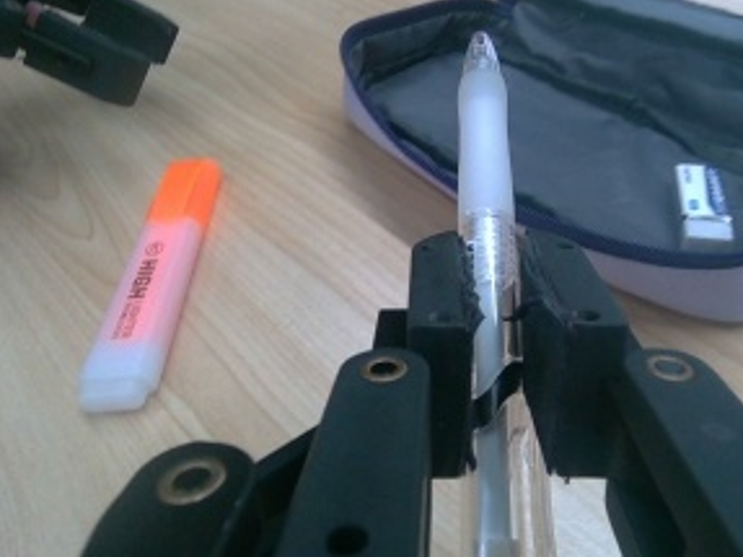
Q: Can you tell whether the highlighter marker is broader than 60 millimetres? Answer yes or no.
A: no
Q: Distance of the frosted translucent plastic pen from the lens? Answer in mm. Roughly is fine.
A: 100
Q: What's the depth of the highlighter marker in this frame? Answer in mm. Roughly is fine.
A: 211
Q: Checking: how far is the frosted translucent plastic pen at (485, 182) from the open fabric pencil case at (622, 154)? Answer in mm. Roughly is fine.
A: 179
